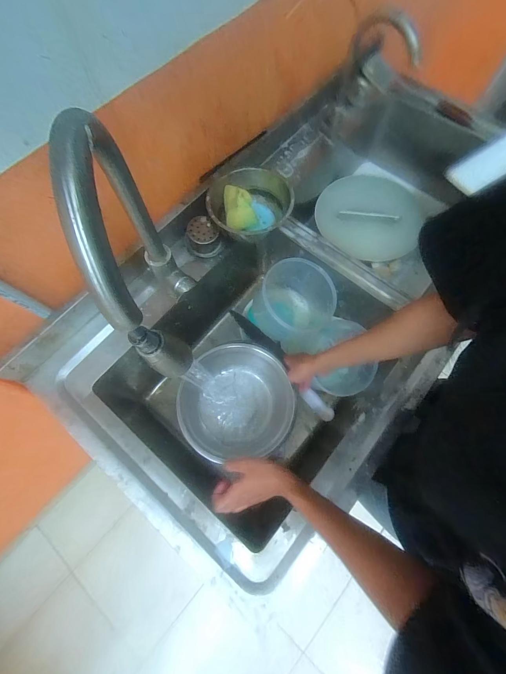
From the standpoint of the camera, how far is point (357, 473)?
1.588ft

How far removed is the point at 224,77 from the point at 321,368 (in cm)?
51.5

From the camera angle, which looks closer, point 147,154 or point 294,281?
point 147,154

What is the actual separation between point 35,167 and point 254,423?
552mm

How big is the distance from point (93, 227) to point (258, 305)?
55.8 cm

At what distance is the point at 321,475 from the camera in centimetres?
49.4

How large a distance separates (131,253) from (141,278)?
0.174 ft

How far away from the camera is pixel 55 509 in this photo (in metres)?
1.072

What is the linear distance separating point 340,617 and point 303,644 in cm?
15.3

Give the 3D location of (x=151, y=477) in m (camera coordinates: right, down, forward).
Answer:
(-0.170, 0.234, 0.488)

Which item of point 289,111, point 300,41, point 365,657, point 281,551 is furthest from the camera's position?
point 365,657

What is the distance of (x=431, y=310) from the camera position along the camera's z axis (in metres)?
0.363

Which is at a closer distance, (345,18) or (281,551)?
(281,551)

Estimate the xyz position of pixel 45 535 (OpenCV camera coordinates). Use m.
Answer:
(-0.741, 0.707, 1.043)

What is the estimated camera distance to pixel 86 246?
0.690 ft

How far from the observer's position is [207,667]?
100.5 cm

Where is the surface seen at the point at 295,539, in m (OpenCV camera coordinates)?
(0.066, 0.316, 0.457)

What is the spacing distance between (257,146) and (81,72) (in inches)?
15.08

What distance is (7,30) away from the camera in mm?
289

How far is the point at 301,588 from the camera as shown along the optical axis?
3.519ft

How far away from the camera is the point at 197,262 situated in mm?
637

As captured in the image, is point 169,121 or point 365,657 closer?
point 169,121

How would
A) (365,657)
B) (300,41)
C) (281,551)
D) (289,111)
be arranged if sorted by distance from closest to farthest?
(281,551) → (300,41) → (289,111) → (365,657)
